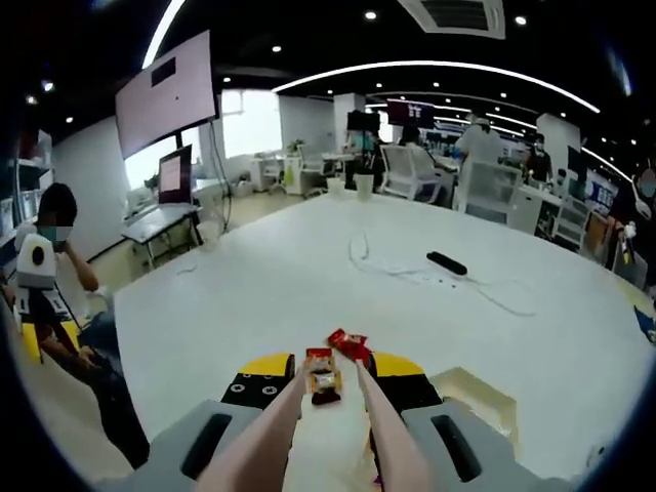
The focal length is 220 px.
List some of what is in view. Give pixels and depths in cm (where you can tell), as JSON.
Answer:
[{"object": "black remote", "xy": [446, 262], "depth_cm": 47.6}, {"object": "person", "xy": [84, 275]}, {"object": "packets", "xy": [322, 362], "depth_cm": 26.8}, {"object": "loose white cable", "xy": [400, 274]}]

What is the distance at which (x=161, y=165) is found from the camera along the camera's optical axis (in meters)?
0.70

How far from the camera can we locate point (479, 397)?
0.19 metres

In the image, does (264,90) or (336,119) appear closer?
(264,90)

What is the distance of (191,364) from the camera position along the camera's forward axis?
0.869 feet

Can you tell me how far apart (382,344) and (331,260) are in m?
0.26

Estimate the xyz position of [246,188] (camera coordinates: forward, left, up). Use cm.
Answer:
(424.3, 181.5, 139.6)

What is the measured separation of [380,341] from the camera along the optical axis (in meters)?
0.32

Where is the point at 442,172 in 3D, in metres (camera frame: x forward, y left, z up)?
(2.181, -1.297, 0.946)

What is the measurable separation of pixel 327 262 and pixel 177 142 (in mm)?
790

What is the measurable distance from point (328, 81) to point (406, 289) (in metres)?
5.98

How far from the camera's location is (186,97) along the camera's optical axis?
0.45 metres

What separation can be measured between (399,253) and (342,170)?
3.54m

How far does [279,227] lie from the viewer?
0.73m

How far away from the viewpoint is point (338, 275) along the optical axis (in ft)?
1.56

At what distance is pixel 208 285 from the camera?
451 mm

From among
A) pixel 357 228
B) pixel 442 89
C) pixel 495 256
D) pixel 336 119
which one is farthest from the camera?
pixel 336 119

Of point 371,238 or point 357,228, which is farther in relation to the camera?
point 357,228
